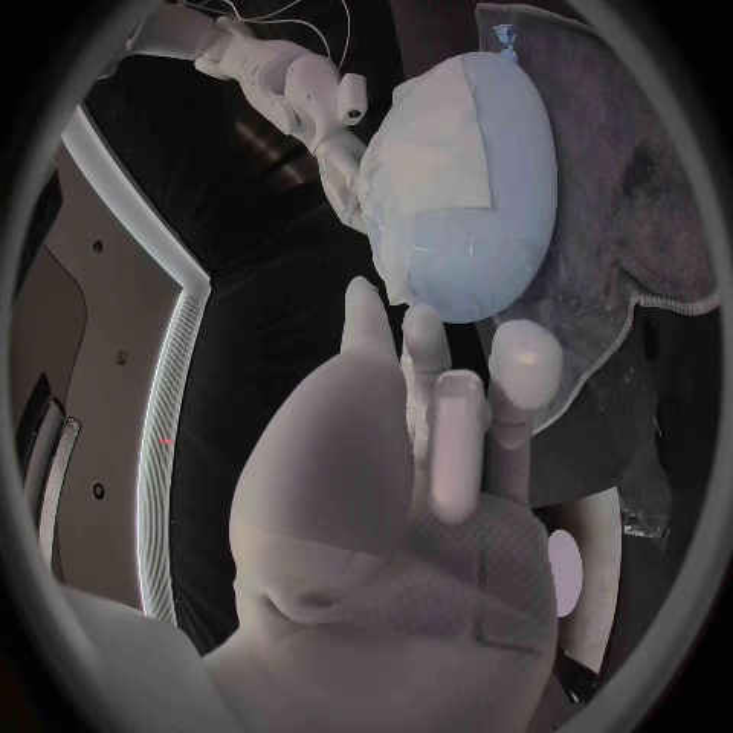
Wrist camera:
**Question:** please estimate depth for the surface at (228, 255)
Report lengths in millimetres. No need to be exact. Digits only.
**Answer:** 1228

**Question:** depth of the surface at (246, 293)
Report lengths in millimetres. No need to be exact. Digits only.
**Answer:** 1135

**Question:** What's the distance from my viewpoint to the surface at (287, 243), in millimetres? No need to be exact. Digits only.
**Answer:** 1119

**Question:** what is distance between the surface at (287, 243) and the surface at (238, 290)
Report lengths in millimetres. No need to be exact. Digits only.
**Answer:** 415

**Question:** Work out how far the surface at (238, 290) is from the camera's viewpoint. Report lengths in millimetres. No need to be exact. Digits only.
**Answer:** 1175

